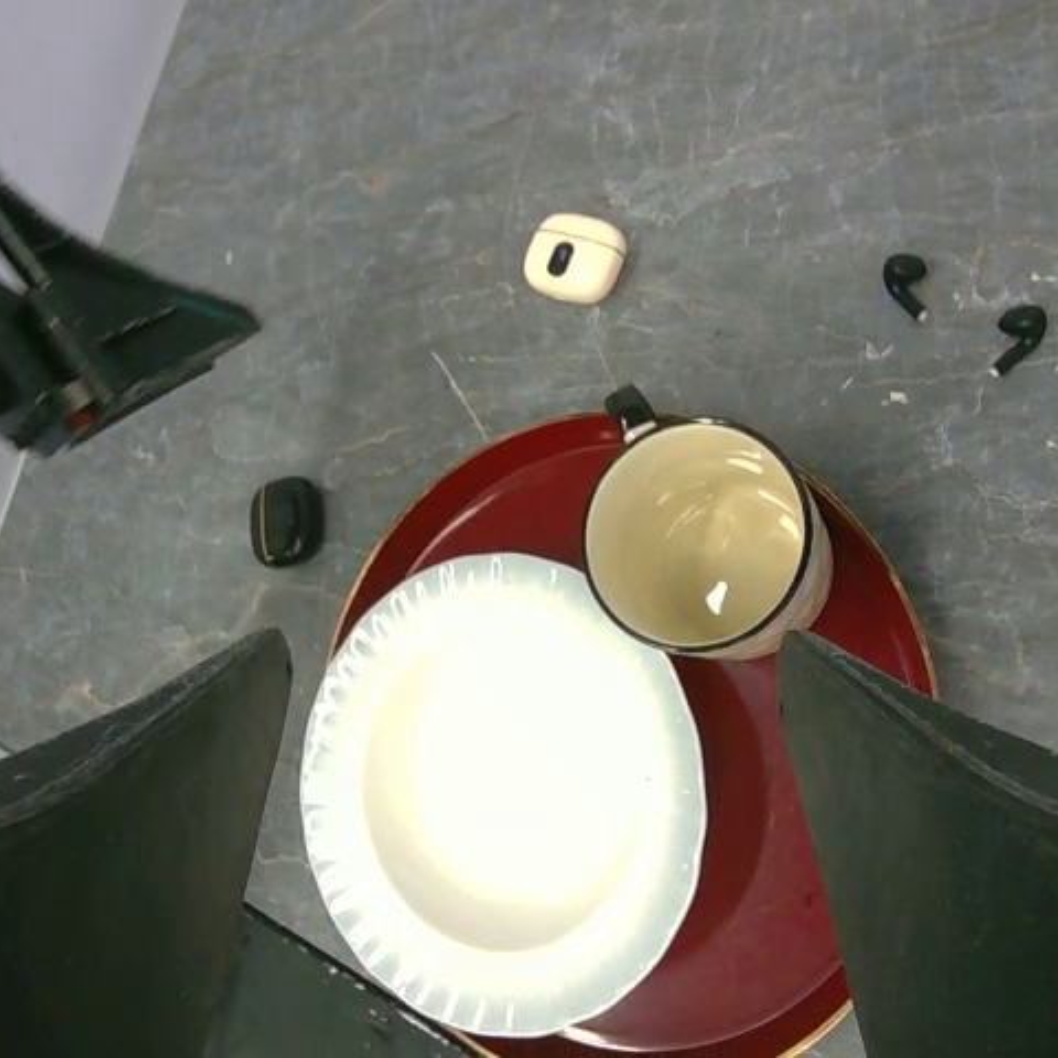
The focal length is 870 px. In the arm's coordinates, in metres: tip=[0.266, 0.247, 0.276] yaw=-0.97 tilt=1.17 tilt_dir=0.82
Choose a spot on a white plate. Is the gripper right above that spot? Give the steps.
White plate: pixel (505, 761)
Spot straight below the gripper: (801, 710)
Error right in the picture ≈ -0.138 m
Error up in the picture ≈ -0.022 m
Picture right, in the arm's axes = (cos(yaw), sin(yaw)) = (cos(-0.97), sin(-0.97)) = (0.565, -0.825)
Picture up, in the arm's axes = (-sin(yaw), cos(yaw)) = (0.825, 0.565)
Move = error right · picture right + error up · picture up = -0.138 · (0.565, -0.825) + (-0.022) · (0.825, 0.565) = (-0.096, 0.101) m
Target = tip + move = (0.266, 0.247) + (-0.096, 0.101) = (0.170, 0.348) m
Length of the move = √((-0.096)² + 0.101²) = 0.139 m
Lined up (within 0.02 m)? 0.139 ≥ 0.02, so no
